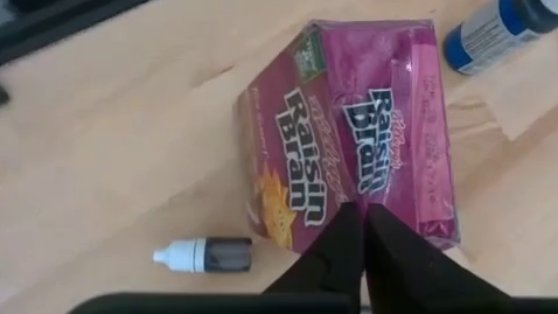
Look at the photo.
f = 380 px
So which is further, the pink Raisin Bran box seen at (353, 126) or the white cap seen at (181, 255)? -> The white cap.
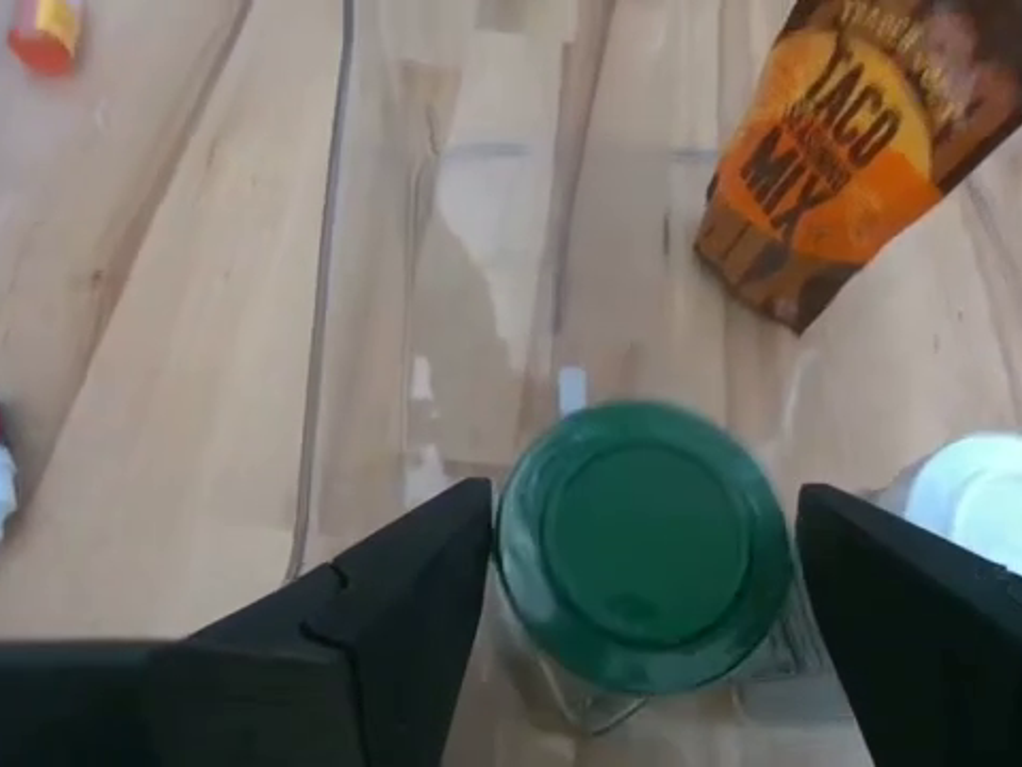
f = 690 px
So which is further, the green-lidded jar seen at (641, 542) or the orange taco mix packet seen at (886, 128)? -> The orange taco mix packet.
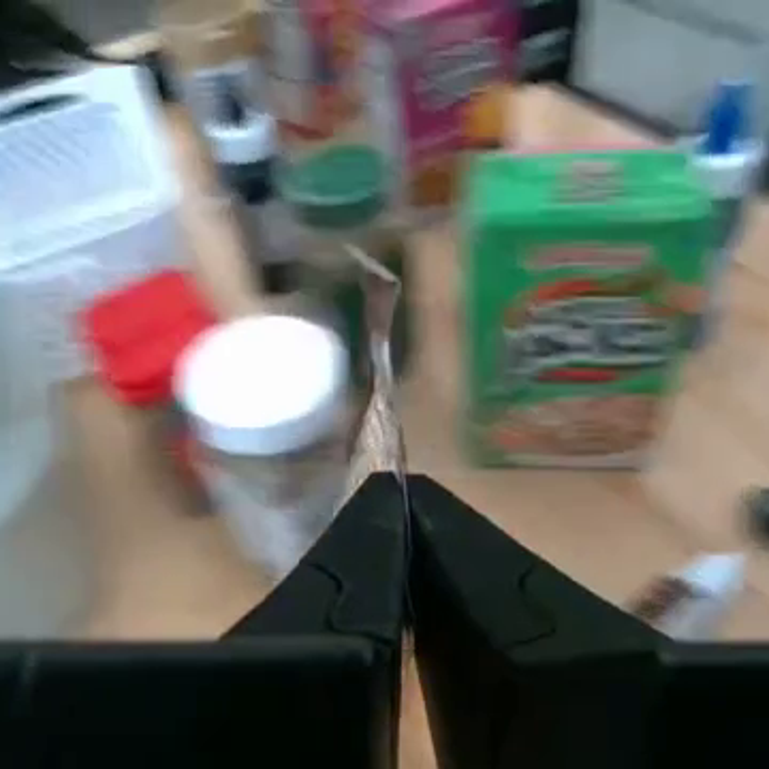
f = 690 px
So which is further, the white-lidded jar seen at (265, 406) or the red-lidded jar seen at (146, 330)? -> The red-lidded jar.
